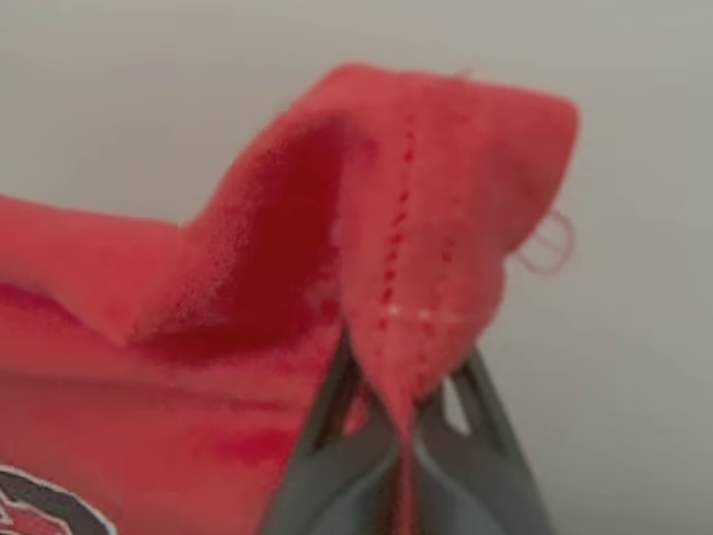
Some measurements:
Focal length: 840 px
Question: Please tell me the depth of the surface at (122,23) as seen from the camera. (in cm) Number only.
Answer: 33.5

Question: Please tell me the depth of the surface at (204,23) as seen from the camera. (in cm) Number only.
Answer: 32.0

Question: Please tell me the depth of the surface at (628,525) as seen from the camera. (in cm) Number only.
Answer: 41.2

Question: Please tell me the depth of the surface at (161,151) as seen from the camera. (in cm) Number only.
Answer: 37.3

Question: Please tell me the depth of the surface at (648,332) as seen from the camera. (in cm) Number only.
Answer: 33.3

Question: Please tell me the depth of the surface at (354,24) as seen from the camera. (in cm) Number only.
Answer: 29.6

